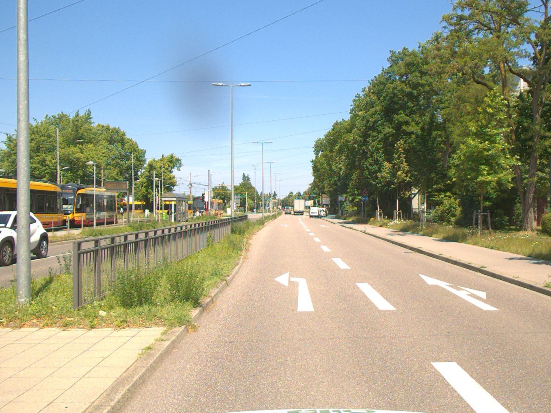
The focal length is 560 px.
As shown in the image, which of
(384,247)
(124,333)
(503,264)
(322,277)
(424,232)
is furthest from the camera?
(424,232)

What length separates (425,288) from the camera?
423 inches

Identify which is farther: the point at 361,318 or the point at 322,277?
the point at 322,277

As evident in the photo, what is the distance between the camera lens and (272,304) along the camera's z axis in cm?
897

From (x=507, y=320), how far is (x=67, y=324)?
5797 mm

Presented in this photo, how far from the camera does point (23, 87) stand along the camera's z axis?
771cm

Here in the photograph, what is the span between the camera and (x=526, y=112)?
3200 centimetres

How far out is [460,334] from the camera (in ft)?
22.8

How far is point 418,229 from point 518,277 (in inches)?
821

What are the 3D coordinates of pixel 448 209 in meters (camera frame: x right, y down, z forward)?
(13.17, 0.20, 41.78)

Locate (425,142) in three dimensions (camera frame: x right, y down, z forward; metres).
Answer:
(9.01, -3.68, 32.98)

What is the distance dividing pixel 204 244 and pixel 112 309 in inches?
423

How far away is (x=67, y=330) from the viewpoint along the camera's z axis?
21.9 feet

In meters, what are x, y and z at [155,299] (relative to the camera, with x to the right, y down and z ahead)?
(-1.75, 1.30, 8.23)

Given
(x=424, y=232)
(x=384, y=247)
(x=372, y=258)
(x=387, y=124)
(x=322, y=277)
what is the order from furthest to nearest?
1. (x=387, y=124)
2. (x=424, y=232)
3. (x=384, y=247)
4. (x=372, y=258)
5. (x=322, y=277)

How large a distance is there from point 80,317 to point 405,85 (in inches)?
1923

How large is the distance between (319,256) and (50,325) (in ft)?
39.6

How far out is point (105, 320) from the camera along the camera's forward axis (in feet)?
23.1

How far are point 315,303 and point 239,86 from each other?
1047 inches

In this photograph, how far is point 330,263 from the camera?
51.8 ft

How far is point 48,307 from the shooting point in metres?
7.81

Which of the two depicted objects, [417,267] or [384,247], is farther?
[384,247]

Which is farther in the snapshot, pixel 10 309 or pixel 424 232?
pixel 424 232
